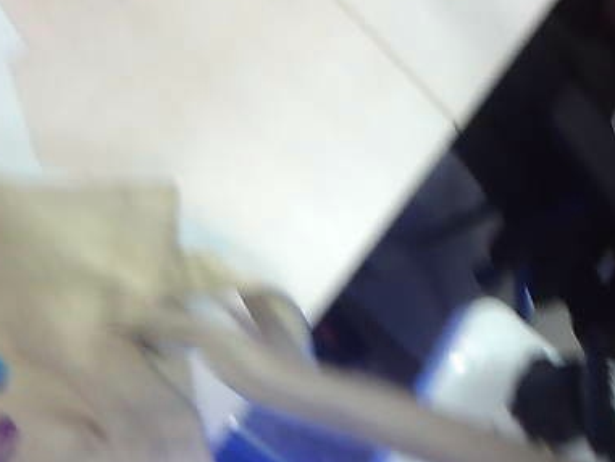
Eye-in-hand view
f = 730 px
**Question:** Is the point at column 610, row 73 further away from the camera than the point at column 313, row 304?
A: Yes B: No
**Answer:** A: Yes

**Question:** Estimate the real-world distance between the point at column 244, row 264 and the point at column 355, row 349.
A: 64.1 inches B: 35.0 inches
**Answer:** B: 35.0 inches

**Question:** Estimate the distance from the camera to the point at column 99, row 327.
A: 16.5 inches B: 2.8 inches C: 5.0 inches D: 9.1 inches
**Answer:** A: 16.5 inches

**Question:** Give the depth of the point at column 522, row 163 relative to the camera.
A: 41.1 inches B: 19.0 inches C: 8.8 inches
**Answer:** A: 41.1 inches

